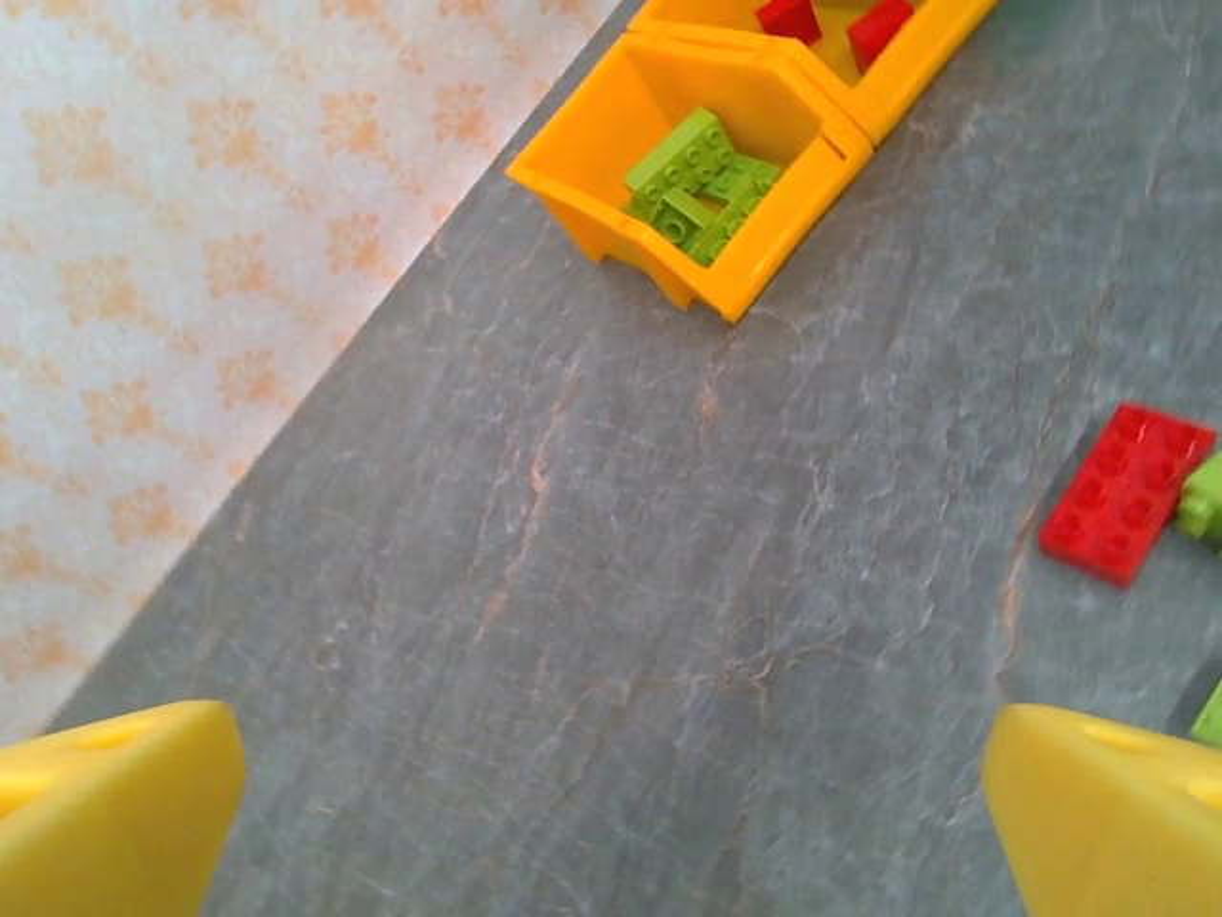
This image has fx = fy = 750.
### Quick question, how long is the red lego at column 1129, row 491? Answer in a sentence.
The length of the red lego at column 1129, row 491 is about 0.065 metres.

### distance from camera to the red lego at column 1129, row 491? Answer in a sentence.
Judging by eye, the red lego at column 1129, row 491 is 0.272 metres from the camera.

